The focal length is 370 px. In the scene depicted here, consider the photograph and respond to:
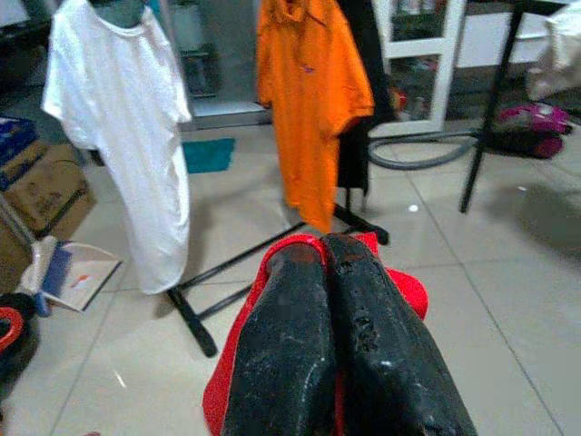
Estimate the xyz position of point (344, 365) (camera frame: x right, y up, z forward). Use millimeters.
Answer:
(9, -25, 61)

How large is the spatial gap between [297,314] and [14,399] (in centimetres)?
115.8

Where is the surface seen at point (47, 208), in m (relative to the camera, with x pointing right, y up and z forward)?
(-0.843, 0.021, 1.272)

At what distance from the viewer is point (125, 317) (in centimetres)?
105.8

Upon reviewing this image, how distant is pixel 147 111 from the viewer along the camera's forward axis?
75.9 centimetres

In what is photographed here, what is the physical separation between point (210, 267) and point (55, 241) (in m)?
0.506

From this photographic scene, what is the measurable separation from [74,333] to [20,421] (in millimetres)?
227

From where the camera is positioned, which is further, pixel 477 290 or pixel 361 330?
pixel 477 290

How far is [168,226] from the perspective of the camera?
0.851 m

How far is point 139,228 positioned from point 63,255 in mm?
579

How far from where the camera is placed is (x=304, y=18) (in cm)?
82.8

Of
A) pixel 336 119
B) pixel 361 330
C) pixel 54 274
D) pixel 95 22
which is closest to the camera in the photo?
pixel 361 330

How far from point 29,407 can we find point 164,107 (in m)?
0.780

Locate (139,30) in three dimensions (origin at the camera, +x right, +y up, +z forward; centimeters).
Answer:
(-30.1, 36.8, 73.0)

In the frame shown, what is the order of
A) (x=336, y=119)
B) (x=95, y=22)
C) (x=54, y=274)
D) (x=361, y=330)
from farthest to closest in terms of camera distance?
(x=54, y=274) → (x=336, y=119) → (x=95, y=22) → (x=361, y=330)

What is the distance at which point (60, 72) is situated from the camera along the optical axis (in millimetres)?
590

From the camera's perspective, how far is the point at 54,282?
1.136 meters

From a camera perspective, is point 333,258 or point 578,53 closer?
point 333,258

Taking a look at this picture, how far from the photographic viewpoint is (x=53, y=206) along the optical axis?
4.251 feet

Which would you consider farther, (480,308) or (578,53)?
(480,308)

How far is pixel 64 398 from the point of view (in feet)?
2.905

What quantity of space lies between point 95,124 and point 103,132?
0.061 feet

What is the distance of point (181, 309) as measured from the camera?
1.020 metres
